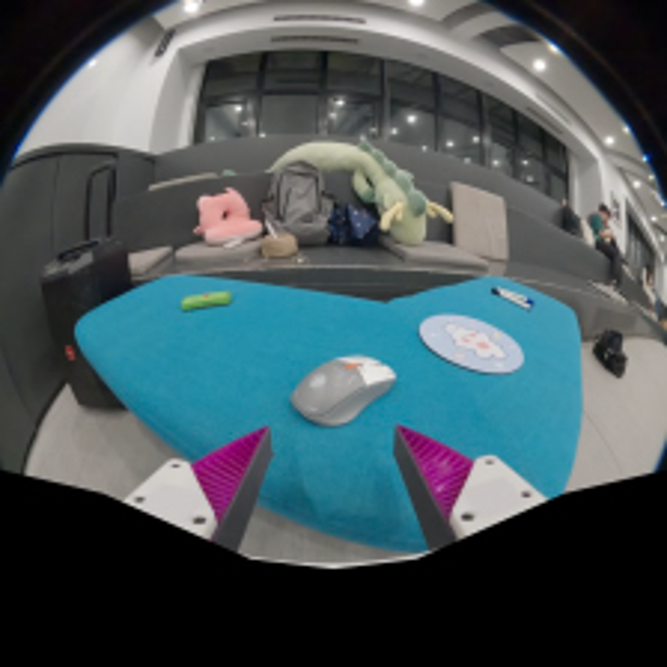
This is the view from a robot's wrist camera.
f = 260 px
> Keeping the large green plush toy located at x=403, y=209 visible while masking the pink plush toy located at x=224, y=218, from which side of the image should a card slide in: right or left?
left
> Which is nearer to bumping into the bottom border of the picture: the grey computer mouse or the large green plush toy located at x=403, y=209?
the grey computer mouse
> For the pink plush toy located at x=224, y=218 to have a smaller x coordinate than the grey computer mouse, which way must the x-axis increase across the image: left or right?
right
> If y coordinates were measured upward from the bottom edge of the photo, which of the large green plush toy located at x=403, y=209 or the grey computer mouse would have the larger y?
the large green plush toy
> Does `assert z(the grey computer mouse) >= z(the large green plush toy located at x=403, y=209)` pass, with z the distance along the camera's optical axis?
no
